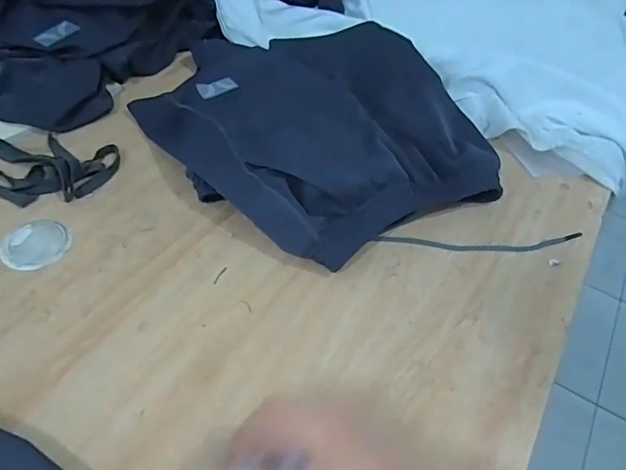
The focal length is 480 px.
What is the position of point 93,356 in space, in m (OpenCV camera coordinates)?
(-0.193, 0.107, 0.419)

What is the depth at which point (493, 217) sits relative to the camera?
0.56 m

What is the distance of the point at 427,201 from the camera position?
1.751ft

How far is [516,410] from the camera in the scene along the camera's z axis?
40.6 centimetres

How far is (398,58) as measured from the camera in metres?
0.69

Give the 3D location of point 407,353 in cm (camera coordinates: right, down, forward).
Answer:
(8.7, 10.8, 43.6)

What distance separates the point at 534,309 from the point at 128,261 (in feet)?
1.36

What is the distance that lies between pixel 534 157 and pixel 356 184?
281 millimetres

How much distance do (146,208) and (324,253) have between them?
0.21 meters

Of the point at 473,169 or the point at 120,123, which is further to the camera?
the point at 120,123

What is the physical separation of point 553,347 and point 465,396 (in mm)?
106

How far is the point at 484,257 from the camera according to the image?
1.699ft

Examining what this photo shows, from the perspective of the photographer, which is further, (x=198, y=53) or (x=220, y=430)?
(x=198, y=53)

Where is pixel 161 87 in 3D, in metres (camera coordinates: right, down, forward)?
(-0.215, -0.210, 0.679)

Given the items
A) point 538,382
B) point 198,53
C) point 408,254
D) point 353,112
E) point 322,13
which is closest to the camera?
point 538,382

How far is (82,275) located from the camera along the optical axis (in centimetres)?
47.3

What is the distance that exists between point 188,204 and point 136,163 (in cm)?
9.8

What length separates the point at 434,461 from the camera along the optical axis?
373 millimetres

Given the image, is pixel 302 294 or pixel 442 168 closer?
pixel 302 294

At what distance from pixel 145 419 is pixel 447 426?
247 millimetres

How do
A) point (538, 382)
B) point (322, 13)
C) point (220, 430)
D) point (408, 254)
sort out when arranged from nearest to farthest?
point (220, 430) < point (538, 382) < point (408, 254) < point (322, 13)

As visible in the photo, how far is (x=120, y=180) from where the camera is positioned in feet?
1.85

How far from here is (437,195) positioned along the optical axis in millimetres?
544
